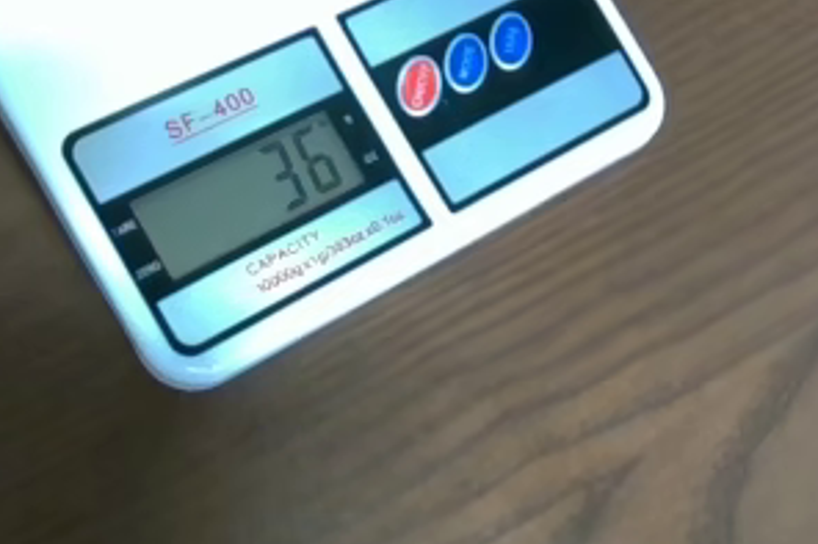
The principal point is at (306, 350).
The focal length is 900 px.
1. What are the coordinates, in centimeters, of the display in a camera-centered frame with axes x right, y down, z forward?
-0.4, -4.1, 20.5
